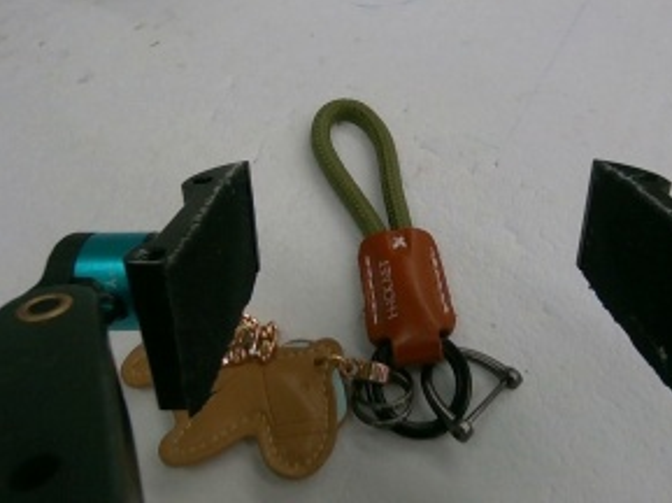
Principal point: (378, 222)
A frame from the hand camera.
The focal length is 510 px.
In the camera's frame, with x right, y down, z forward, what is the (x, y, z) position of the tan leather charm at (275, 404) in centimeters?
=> (-2.5, 4.4, 12.2)
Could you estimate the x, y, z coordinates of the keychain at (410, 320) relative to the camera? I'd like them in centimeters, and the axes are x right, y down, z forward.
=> (0.8, 2.5, 13.2)
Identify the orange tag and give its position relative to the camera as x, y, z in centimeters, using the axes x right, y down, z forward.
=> (0.7, 1.7, 13.7)
